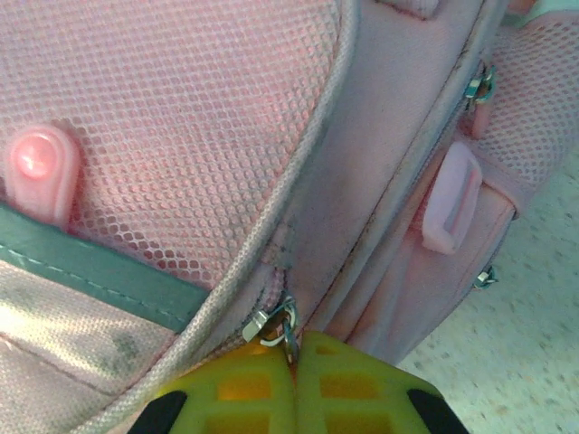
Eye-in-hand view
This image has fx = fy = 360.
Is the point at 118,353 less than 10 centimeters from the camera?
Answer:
Yes.
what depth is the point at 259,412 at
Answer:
5.8 centimeters.
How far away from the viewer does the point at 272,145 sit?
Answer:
8.0 centimeters.
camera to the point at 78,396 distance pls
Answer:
7.5 centimeters.
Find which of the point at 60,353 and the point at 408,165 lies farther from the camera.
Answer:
The point at 408,165.
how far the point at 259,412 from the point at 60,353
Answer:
4.7 centimeters.
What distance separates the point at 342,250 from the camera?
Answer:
10.1 centimeters.
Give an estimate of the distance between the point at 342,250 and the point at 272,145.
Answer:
3.8 centimeters.
